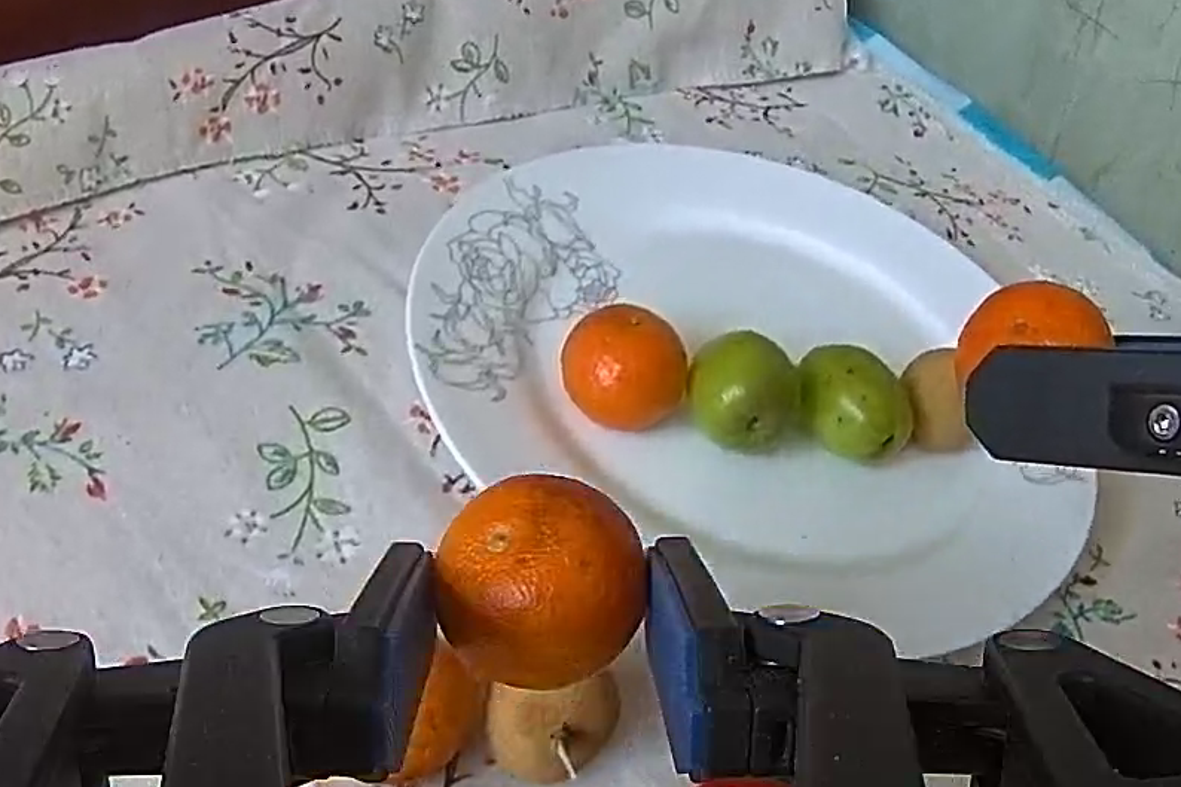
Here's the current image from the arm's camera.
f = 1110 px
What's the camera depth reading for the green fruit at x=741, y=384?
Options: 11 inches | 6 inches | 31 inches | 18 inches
11 inches
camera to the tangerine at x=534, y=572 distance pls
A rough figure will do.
6 inches
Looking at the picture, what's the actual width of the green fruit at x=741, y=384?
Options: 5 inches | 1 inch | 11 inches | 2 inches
1 inch
